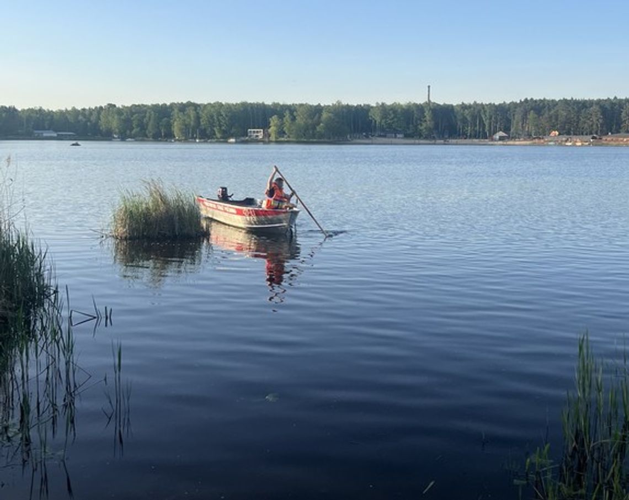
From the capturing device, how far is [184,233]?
2214cm

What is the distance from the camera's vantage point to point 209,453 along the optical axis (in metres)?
6.88

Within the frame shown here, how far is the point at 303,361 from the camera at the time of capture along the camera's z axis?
32.1 ft

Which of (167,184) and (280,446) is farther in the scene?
(167,184)

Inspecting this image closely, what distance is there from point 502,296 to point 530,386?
538 cm

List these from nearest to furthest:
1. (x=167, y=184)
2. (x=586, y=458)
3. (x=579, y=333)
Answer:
(x=586, y=458) < (x=579, y=333) < (x=167, y=184)

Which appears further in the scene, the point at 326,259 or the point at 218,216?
the point at 218,216

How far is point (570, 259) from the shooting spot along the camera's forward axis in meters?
18.6

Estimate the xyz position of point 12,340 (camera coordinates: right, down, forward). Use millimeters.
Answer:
(-4164, 1253, 10234)

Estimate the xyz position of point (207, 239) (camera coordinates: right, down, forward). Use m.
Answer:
(-3.27, -0.33, 22.72)

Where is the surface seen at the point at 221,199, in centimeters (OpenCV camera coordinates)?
(-341, -185, 2722)

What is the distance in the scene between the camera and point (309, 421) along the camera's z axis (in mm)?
7719

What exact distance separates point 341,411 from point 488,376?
7.16 feet

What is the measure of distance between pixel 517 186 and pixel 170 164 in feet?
130

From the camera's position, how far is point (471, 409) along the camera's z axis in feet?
26.3

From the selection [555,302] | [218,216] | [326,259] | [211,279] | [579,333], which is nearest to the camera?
[579,333]

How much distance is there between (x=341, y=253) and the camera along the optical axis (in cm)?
1998

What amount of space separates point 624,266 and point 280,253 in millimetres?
8780

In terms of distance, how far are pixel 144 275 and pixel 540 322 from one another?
343 inches

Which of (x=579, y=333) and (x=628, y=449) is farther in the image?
(x=579, y=333)

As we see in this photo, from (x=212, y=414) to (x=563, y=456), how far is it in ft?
11.6

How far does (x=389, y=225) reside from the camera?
26203 mm

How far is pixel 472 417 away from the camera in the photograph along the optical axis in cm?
781
